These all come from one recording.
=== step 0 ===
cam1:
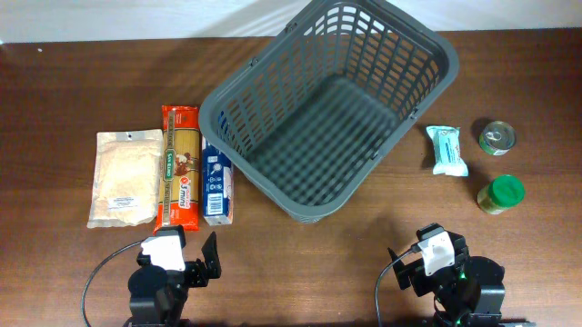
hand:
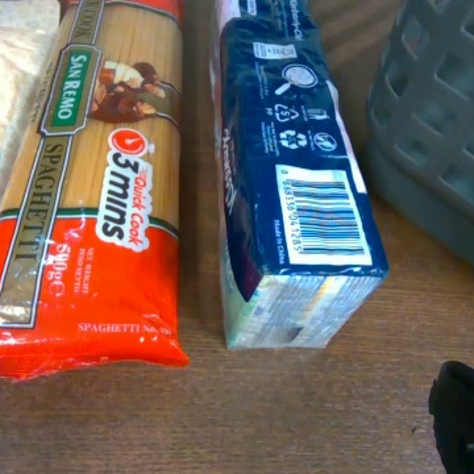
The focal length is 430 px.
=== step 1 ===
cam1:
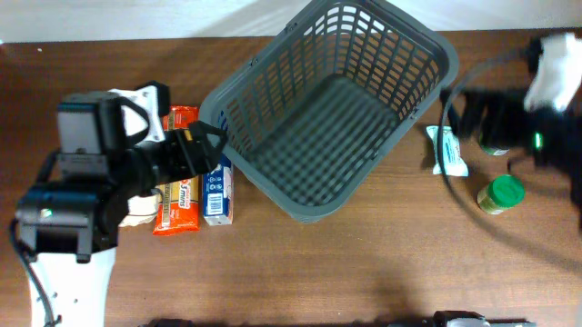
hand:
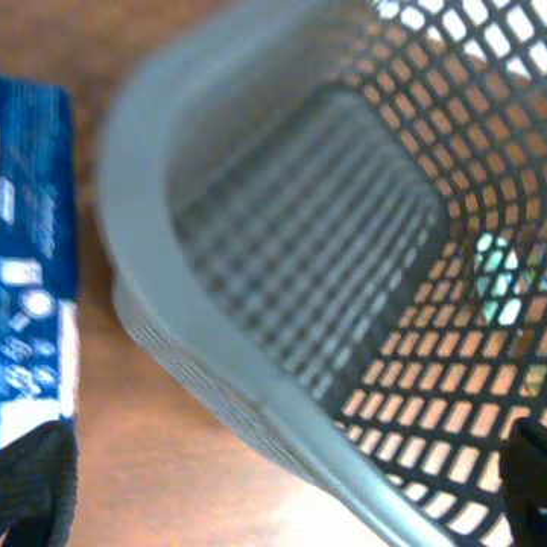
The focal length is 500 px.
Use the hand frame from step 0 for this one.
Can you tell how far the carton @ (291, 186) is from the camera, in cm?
16.7
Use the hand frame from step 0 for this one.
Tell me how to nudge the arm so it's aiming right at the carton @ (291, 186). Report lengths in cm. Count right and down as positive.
2.6, -1.7
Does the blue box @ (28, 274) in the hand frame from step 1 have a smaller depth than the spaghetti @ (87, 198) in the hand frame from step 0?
No.
